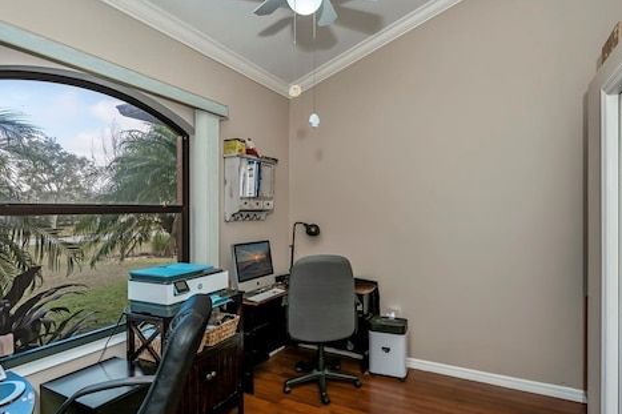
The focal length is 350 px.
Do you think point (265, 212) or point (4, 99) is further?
point (265, 212)

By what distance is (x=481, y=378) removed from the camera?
109 inches

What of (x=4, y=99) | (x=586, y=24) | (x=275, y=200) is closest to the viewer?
(x=4, y=99)

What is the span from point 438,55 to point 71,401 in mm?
3329

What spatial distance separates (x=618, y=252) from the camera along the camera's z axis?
157cm

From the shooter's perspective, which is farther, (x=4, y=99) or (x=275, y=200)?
(x=275, y=200)

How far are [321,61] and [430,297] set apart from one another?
2423mm

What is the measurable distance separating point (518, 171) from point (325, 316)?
1.86 m

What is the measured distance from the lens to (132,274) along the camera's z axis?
211cm

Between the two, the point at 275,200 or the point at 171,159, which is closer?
the point at 171,159

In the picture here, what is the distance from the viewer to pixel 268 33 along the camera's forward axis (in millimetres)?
2912

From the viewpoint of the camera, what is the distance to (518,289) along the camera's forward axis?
2.66 meters

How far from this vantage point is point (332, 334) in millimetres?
2522

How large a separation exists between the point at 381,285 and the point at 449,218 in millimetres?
868

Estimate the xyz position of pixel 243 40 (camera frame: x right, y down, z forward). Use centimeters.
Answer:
(-53, -133, 290)

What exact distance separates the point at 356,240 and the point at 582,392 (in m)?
2.09

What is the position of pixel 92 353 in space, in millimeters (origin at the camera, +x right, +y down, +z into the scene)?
(-1267, 860, 2107)

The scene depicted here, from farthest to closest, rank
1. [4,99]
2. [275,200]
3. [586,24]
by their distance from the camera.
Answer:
[275,200]
[586,24]
[4,99]

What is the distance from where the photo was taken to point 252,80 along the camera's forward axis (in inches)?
130

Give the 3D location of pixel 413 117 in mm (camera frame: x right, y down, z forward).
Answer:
(921, -789, 3117)

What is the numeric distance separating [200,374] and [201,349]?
0.15 m

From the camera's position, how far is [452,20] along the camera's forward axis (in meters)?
2.97

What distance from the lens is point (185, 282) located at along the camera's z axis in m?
2.11
